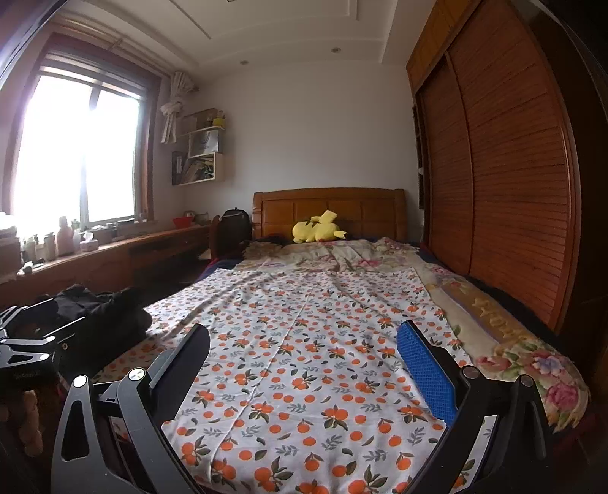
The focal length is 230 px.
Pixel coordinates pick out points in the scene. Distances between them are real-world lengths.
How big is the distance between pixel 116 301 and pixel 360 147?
226.1 cm

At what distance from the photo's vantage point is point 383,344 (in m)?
0.587

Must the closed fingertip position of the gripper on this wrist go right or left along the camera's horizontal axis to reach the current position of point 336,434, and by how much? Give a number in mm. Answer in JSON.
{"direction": "right", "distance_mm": 54}

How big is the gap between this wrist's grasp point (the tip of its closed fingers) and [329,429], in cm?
32.2

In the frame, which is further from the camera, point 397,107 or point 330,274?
point 397,107

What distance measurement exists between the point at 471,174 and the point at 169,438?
1511mm

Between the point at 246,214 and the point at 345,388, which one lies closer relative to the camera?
the point at 345,388

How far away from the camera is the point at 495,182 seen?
72.9 cm

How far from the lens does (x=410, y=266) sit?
131.6 centimetres

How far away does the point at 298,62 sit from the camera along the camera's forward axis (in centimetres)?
192.4

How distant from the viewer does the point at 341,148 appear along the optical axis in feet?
6.885

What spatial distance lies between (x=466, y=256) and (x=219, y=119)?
99.62 inches

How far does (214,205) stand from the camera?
7.912 ft

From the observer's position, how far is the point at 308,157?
2165 millimetres

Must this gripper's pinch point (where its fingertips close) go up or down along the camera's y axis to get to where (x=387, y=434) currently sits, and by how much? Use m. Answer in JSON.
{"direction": "down", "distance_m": 0.256}

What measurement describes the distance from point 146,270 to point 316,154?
1840mm

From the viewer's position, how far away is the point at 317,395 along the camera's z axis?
0.411 m

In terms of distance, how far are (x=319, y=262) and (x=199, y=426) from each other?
1.337 meters

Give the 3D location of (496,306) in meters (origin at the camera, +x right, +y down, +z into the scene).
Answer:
(0.667, 0.166, 0.590)

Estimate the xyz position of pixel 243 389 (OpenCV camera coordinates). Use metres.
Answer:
(-0.129, 0.279, 0.432)

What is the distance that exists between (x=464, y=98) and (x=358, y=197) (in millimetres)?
1376

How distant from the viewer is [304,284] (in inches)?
44.65

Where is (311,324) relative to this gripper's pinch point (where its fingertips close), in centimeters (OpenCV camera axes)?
(2.3, 17.6, 60.8)

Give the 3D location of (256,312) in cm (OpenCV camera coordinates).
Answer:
(-17.5, 20.0, 84.0)

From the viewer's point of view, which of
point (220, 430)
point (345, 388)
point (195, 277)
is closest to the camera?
point (220, 430)

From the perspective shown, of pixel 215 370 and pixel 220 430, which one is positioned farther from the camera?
pixel 215 370

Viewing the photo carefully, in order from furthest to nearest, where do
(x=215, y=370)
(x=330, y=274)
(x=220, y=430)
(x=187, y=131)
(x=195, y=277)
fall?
(x=187, y=131), (x=195, y=277), (x=330, y=274), (x=215, y=370), (x=220, y=430)
